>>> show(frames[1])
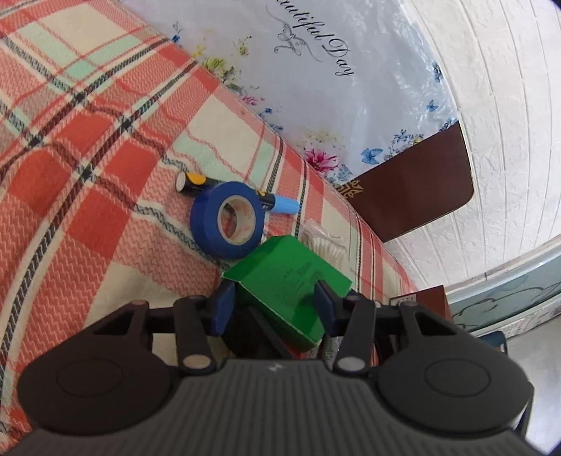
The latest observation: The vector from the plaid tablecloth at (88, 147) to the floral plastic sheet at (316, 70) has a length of 24.9 cm.
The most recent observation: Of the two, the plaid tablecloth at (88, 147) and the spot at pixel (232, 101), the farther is the spot at pixel (232, 101).
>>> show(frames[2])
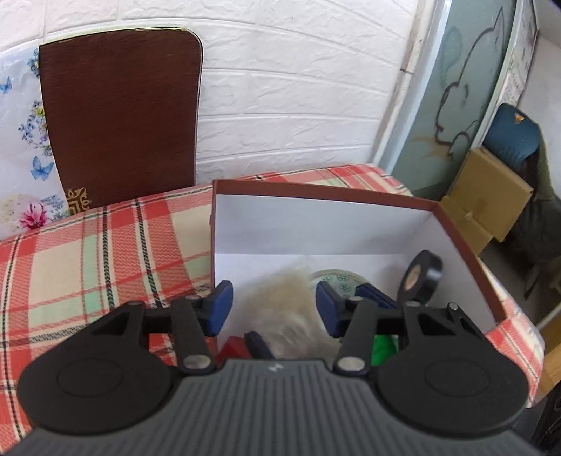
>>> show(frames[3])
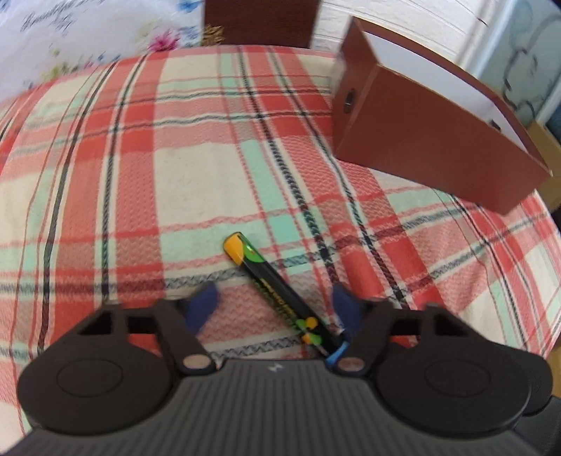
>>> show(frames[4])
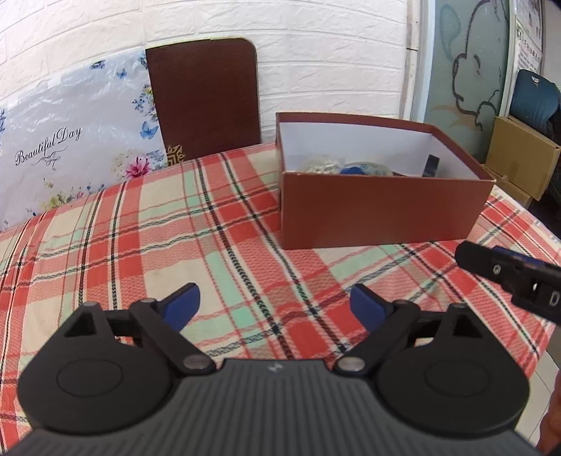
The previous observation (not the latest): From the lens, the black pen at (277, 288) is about 14.2 cm away.
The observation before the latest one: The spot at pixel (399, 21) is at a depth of 37.3 cm.
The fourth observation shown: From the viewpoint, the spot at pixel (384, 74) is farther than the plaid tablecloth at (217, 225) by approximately 23.6 cm.
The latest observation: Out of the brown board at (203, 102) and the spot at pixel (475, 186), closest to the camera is the spot at pixel (475, 186).
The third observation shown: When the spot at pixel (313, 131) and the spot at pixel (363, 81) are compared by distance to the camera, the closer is the spot at pixel (363, 81).
